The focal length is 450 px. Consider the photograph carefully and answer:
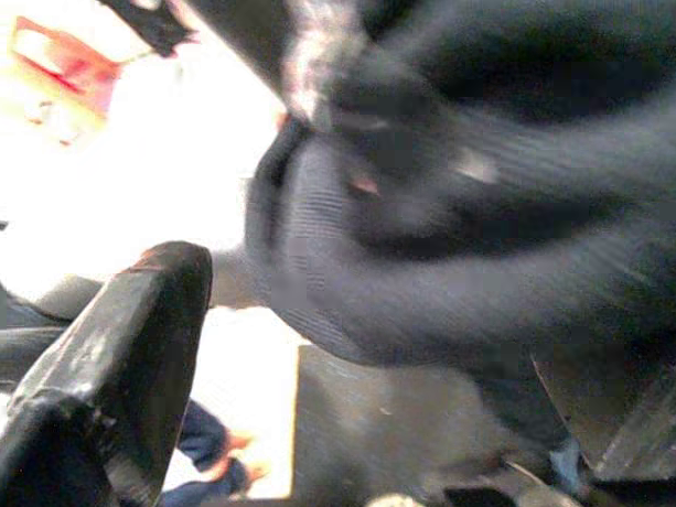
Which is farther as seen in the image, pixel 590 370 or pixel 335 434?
pixel 335 434

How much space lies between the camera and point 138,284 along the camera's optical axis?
0.070m

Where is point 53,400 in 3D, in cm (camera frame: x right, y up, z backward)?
(-3.5, -1.8, -5.5)

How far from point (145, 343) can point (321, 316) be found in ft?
0.092

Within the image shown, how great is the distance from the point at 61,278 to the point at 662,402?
25.0 centimetres

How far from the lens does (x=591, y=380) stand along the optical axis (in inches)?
2.87

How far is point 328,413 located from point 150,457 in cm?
91.9

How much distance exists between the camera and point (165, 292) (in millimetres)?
70

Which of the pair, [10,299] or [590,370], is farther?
[10,299]

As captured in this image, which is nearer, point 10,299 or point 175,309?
point 175,309

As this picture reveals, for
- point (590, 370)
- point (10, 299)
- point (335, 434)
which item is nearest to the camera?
point (590, 370)

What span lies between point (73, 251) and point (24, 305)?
3.4cm

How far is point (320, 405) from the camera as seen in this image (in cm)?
94.5

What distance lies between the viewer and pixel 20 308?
8.70 inches

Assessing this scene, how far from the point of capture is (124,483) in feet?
0.201

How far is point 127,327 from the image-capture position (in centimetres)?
6.4

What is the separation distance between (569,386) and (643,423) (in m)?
0.012

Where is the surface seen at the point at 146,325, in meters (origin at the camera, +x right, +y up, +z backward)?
(-0.029, -0.011, -0.067)

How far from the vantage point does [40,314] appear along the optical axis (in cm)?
22.7

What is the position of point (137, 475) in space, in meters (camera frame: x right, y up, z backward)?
(-0.028, -0.031, -0.063)

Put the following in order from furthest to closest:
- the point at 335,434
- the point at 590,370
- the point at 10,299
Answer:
the point at 335,434 → the point at 10,299 → the point at 590,370

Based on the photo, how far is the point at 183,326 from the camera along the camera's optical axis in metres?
0.079

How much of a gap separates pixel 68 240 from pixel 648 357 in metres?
0.248
